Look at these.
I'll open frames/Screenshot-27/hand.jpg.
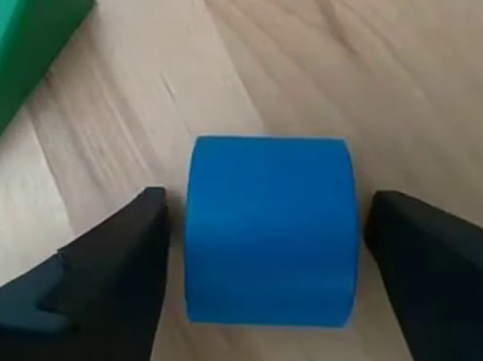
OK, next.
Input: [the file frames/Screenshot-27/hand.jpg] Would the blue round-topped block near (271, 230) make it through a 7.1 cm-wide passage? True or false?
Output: true
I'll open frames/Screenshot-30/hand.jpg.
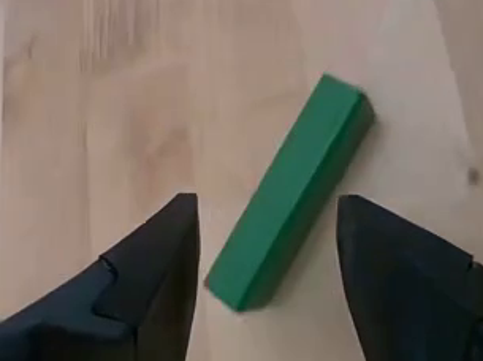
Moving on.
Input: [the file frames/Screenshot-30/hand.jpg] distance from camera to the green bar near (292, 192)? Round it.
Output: approx. 15 cm
